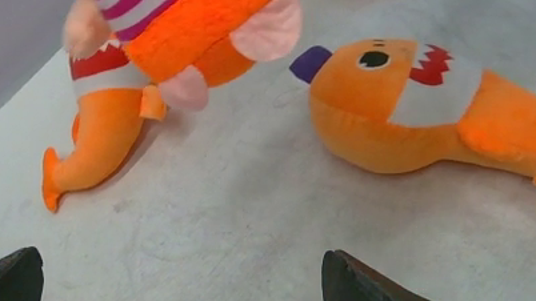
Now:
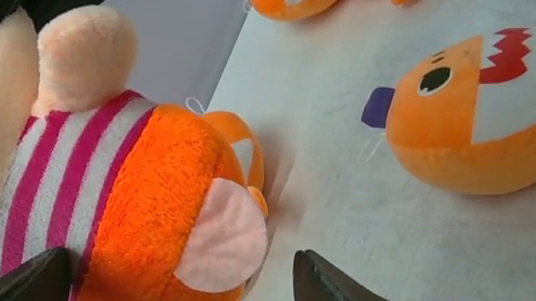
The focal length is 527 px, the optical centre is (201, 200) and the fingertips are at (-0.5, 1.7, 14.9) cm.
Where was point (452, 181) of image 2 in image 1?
[347, 148]
